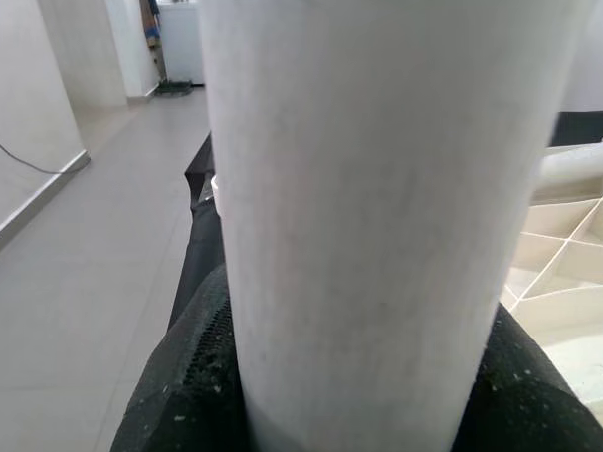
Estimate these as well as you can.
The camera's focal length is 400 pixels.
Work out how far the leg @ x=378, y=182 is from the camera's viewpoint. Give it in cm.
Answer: around 5.1 cm
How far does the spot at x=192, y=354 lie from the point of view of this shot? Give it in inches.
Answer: around 2.4 in
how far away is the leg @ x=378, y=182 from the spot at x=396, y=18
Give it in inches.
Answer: around 0.7 in
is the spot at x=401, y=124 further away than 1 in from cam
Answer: yes
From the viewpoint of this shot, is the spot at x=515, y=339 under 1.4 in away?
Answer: no
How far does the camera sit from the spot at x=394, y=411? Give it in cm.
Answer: around 5.6 cm
